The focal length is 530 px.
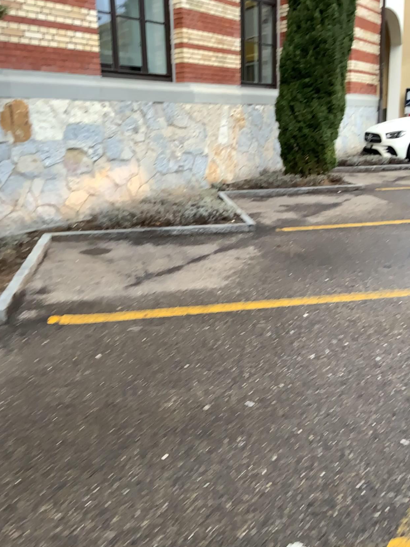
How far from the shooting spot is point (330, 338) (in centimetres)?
325

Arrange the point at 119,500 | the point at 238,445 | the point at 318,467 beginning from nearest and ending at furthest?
the point at 119,500 → the point at 318,467 → the point at 238,445

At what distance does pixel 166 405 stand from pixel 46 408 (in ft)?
1.91

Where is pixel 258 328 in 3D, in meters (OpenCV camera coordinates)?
(0.35, 0.36, 3.47)

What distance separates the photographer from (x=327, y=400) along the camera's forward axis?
8.53 ft

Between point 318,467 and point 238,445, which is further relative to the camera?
point 238,445

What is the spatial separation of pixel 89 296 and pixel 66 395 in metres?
1.47

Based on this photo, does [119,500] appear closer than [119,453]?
Yes

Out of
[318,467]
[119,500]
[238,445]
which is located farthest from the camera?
[238,445]

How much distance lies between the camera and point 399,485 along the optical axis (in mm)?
2012

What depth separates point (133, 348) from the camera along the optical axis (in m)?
3.25

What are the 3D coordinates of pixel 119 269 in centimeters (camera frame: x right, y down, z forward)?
(-76, -4, 470)

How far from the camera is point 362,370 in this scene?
2.86 meters

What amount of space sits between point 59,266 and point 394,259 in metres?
2.98

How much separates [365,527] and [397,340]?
1527mm

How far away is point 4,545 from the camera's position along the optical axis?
5.90ft

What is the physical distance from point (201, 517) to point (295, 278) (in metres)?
2.70

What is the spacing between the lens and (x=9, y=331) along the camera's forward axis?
3516 mm

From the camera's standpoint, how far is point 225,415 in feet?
8.20

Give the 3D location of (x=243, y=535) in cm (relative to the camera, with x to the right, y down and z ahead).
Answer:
(13, 88, 181)

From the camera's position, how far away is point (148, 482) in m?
2.07

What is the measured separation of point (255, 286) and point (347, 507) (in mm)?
2422
